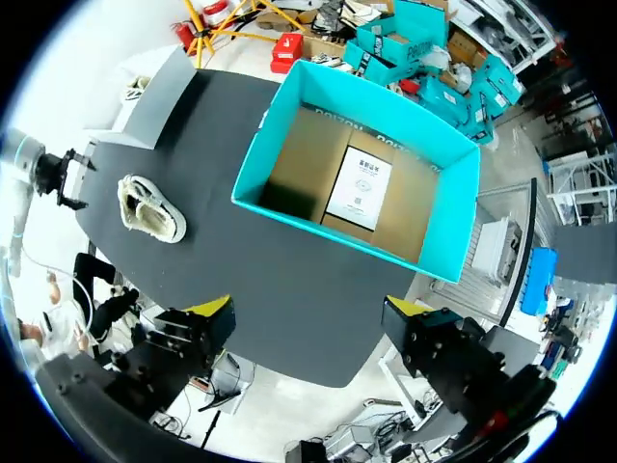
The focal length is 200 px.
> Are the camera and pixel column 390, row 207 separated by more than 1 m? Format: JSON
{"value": false}
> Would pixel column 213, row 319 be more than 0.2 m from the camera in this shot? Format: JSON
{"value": false}
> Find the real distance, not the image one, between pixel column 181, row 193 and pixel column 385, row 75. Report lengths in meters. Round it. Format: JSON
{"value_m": 1.23}
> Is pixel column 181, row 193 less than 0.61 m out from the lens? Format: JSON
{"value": true}
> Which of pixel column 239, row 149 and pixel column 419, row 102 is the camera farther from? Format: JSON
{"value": "pixel column 419, row 102"}
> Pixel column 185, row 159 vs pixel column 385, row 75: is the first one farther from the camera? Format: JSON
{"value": false}
